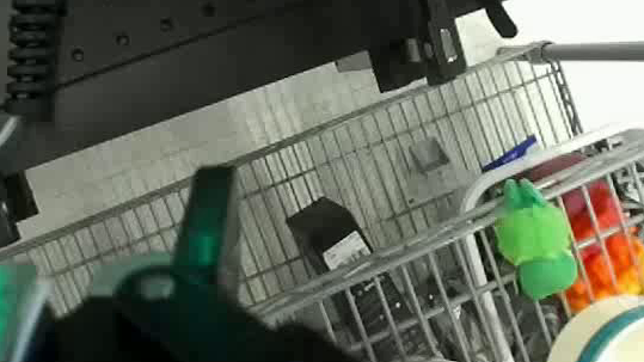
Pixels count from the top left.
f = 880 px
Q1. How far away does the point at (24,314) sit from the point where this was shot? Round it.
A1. Approximately 0.11 m.

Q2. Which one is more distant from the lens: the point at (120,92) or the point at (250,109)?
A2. The point at (250,109).

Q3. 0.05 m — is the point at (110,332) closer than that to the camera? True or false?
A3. False.

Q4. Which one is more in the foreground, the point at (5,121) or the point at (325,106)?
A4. The point at (5,121).

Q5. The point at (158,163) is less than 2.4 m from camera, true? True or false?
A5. True.

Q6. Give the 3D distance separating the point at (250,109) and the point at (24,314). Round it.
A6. Approximately 1.24 m.

